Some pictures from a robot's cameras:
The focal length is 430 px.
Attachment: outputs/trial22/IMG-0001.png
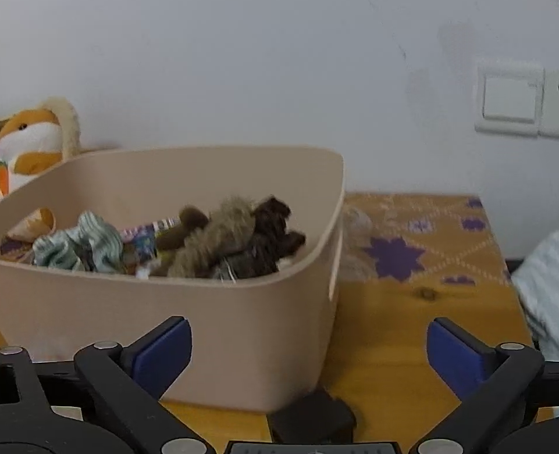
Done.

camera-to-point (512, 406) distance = 0.066 m
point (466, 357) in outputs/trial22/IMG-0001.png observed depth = 0.101 m
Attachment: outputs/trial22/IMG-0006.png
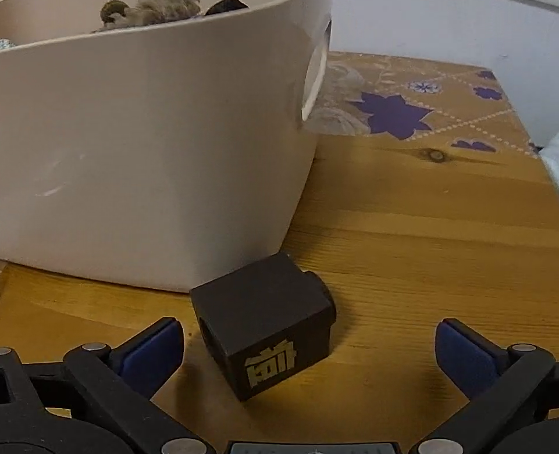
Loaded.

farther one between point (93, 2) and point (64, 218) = point (93, 2)
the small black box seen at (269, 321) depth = 0.138 m
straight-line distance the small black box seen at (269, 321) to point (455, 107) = 0.280 m
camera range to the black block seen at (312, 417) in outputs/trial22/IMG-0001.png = 0.229 m
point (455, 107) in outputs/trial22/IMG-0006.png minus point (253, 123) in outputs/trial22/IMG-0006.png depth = 0.202 m
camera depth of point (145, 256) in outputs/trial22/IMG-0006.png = 0.166 m
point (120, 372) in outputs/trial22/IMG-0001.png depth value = 0.082 m
